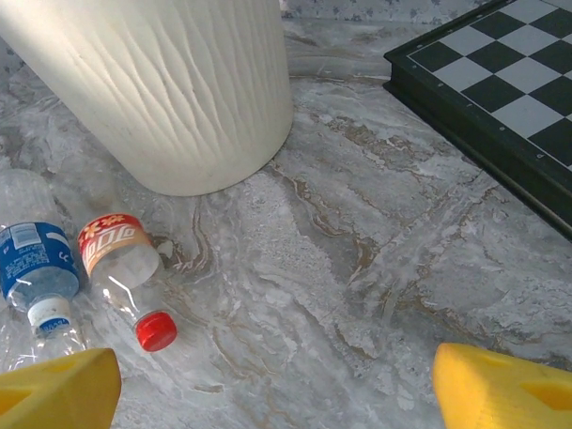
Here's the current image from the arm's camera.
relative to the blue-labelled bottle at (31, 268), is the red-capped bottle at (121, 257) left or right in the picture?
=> right
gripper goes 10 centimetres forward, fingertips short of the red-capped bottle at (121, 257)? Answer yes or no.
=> Yes.
